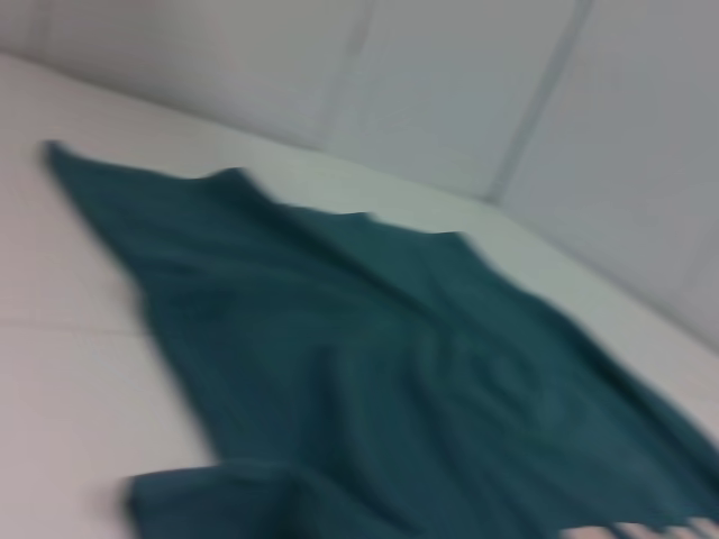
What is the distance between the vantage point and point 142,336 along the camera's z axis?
1.230 feet

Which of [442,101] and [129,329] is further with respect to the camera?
[442,101]

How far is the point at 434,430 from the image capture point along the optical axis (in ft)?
1.309

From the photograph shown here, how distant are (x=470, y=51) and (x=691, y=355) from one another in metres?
0.555

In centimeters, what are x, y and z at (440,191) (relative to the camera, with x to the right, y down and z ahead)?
(15.0, -14.1, 115.9)

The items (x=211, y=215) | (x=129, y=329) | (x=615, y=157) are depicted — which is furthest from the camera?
(x=615, y=157)

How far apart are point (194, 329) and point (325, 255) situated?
0.209 meters

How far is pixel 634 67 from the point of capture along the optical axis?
1.048 metres

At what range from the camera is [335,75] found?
0.989m

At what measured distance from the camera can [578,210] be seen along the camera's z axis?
3.619ft

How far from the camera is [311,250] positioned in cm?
59.3

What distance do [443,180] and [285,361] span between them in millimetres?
814

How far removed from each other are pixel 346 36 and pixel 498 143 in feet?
1.169

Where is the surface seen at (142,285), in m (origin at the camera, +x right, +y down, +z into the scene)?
(-0.130, 0.007, 0.425)

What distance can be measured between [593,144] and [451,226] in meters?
0.315

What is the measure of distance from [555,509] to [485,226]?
27.79 inches

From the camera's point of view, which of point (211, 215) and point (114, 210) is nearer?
point (114, 210)

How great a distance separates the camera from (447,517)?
0.319 meters

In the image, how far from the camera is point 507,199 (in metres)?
1.217

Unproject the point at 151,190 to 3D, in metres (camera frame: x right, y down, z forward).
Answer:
(-0.169, -0.071, 0.578)

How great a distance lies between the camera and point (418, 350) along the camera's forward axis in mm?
496

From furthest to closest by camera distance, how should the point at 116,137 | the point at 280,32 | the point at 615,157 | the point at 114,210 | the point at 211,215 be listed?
the point at 615,157
the point at 280,32
the point at 116,137
the point at 211,215
the point at 114,210

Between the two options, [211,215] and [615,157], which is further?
[615,157]
